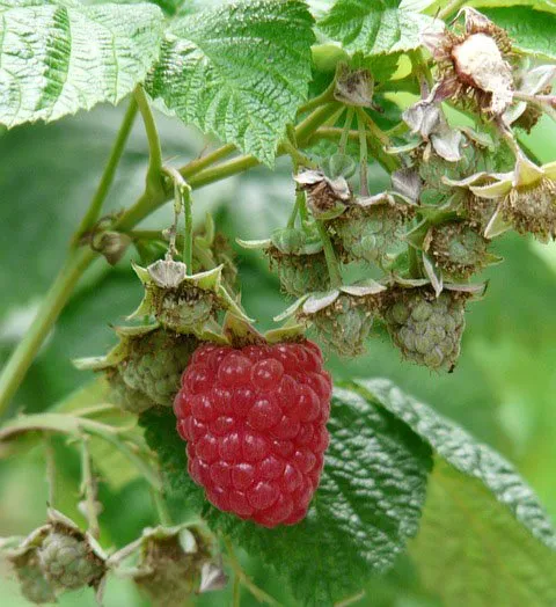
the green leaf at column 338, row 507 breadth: 3.6 cm
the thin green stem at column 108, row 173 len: 2.3 cm
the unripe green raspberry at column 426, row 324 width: 1.2 cm
